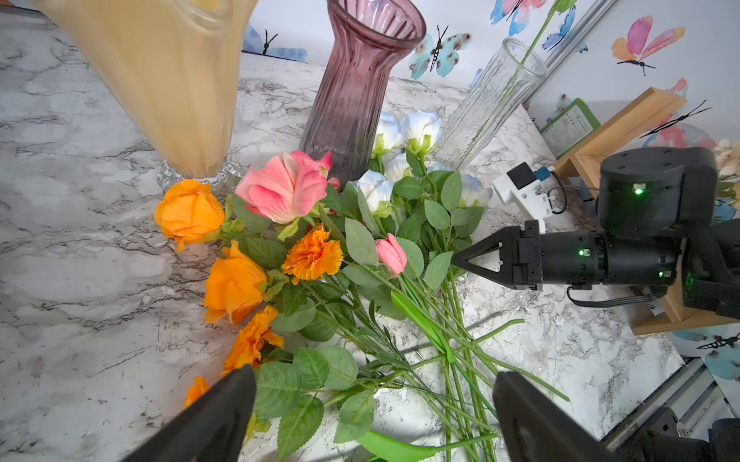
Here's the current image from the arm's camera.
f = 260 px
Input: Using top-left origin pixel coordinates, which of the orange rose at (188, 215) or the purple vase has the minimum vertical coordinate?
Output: the purple vase
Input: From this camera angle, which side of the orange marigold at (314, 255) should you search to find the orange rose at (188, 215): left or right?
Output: left
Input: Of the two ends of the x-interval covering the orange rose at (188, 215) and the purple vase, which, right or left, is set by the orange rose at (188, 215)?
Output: left
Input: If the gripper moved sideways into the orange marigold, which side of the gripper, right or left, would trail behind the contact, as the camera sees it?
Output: right
